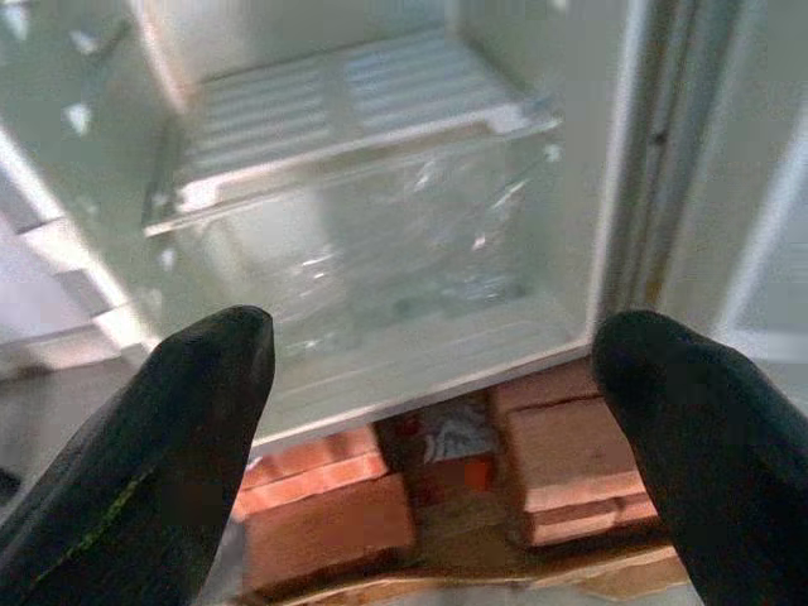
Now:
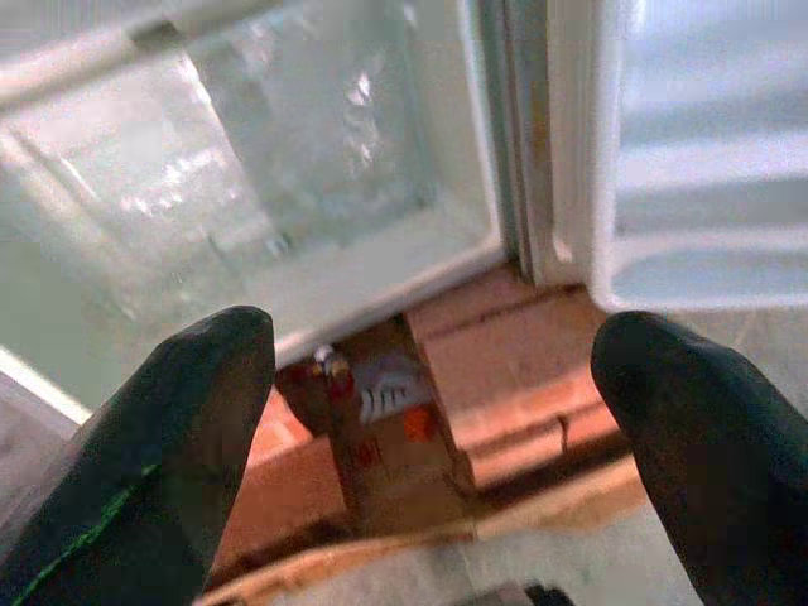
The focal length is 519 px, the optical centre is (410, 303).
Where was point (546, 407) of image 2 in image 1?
[609, 492]
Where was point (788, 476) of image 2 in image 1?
on the gripper
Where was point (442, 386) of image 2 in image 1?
[522, 461]
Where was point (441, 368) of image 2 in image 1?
[522, 444]
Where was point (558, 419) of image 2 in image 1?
[615, 502]
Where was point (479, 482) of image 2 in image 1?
[536, 543]
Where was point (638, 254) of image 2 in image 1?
hidden
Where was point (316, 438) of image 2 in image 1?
[391, 475]
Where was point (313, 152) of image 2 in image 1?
[442, 246]
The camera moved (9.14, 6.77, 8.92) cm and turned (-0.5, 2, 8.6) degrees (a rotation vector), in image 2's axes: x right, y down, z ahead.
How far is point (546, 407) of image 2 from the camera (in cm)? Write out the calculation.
In image 1: (609, 492)
Lens distortion: small
Without the rotation = (609, 492) rotated by (0.5, -2, -8.6) degrees = (613, 454)
Shift in x = 613 - 546 = 67 px
Pixels from centre = 613 - 410 = 203 px
Depth = (focal length · move right - pixels from centre · move ahead) / shift = (519 · 9.14 - 203 · 8.92) / 67 = (4743.66 - 1810.76) / 67 = 2932.9 / 67 = 43.8 cm
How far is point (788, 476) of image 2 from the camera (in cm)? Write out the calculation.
In image 1: it moves with the camera, so can't triangulate
Depth ≈ 5.8 cm
